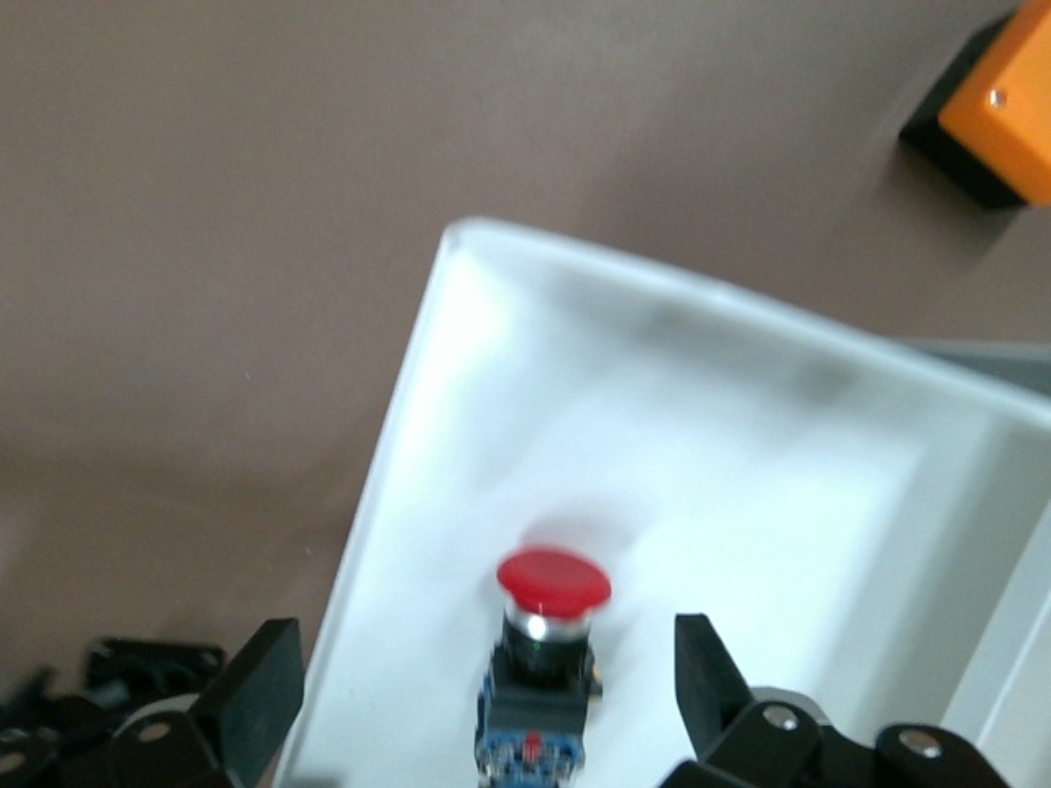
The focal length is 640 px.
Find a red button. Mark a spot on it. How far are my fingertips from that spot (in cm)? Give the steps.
Where the fingertips would meet: pixel (487, 627), depth ≈ 16.4 cm
Red button: pixel (549, 581), depth ≈ 20.4 cm
Ahead = object depth − fingertip depth = 20.4 − 16.4 = 4.0 cm
Right of the fingertips ≈ 1.7 cm
Down from the fingertips ≈ 0.0 cm
Distance = √(ahead² + right² + down²) = √(4.0² + 1.7² + 0.0²) = 4.3 cm
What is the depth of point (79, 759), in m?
0.105
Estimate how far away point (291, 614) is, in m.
0.384
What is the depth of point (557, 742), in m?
0.205
